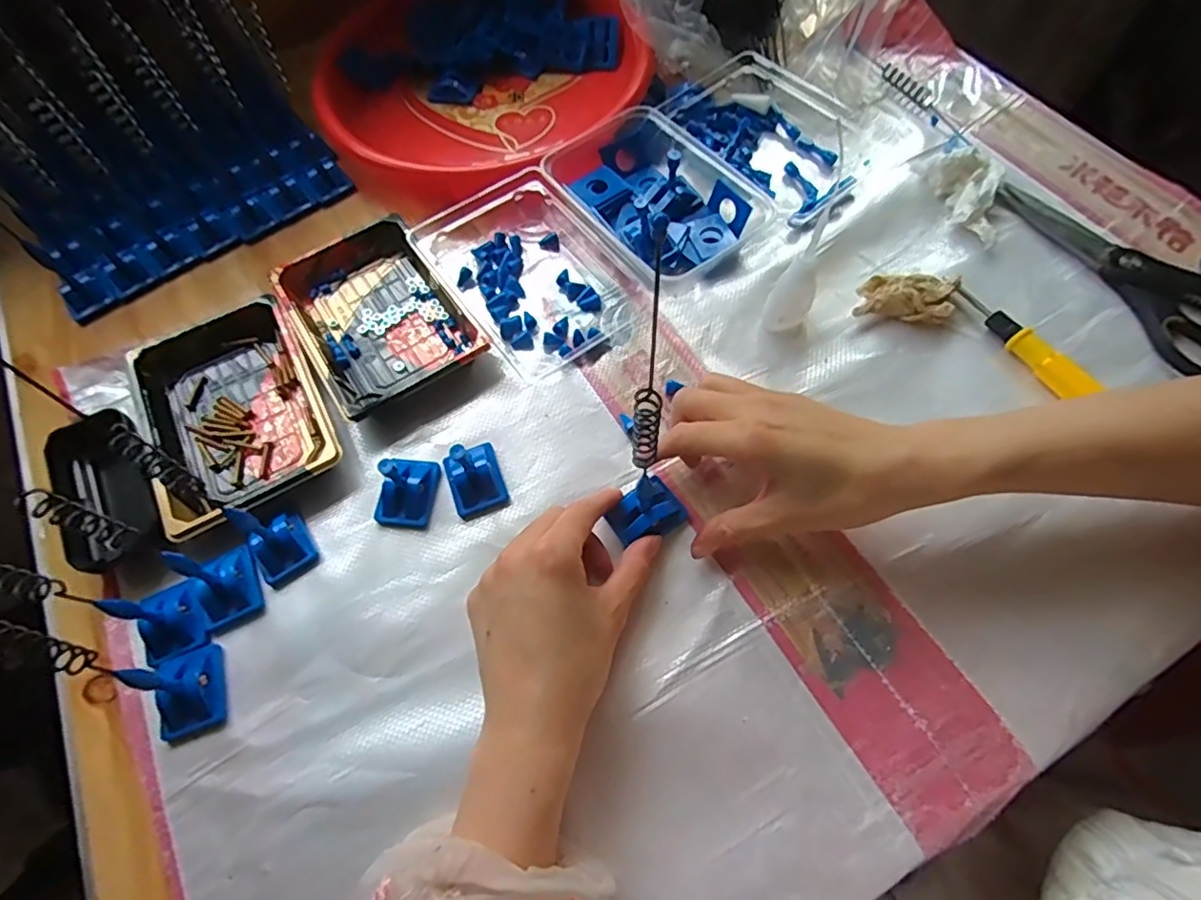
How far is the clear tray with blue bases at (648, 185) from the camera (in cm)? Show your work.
Opposite edges: (592, 130), (721, 263)
Physical span ≈ 14.5 cm
Span in the image = sqrt((721 - 592)^2 + (263 - 130)^2) = 185 px
Focal length ≈ 600 px
Distance from the camera = focal length * physical span / span in the image = 600 * 14.5 / 185 = 47.0 cm
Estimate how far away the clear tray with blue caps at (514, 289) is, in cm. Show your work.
Opposite edges: (506, 180), (641, 345)
Physical span ≈ 15.9 cm
Span in the image = sqrt((641 - 506)^2 + (345 - 180)^2) = 213 px
Distance from the camera = focal length * physical span / span in the image = 600 * 15.9 / 213 = 44.8 cm
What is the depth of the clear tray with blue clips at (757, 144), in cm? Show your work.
Opposite edges: (713, 73), (852, 195)
Physical span ≈ 15.3 cm
Span in the image = sqrt((852 - 713)^2 + (195 - 73)^2) = 185 px
Distance from the camera = focal length * physical span / span in the image = 600 * 15.3 / 185 = 49.6 cm
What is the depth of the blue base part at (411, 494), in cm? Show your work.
Opposite edges: (408, 459), (408, 529)
Physical span ≈ 4.3 cm
Span in the image = 529 - 459 = 70 px
Distance from the camera = focal length * physical span / span in the image = 600 * 4.3 / 70 = 36.9 cm
